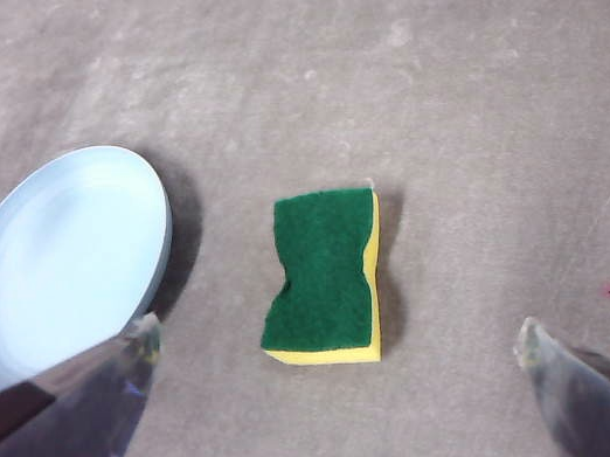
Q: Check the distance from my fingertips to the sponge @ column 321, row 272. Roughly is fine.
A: My estimate: 17 centimetres.
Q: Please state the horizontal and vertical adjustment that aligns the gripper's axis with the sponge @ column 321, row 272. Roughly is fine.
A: Go 1 centimetre to the left and 6 centimetres down.
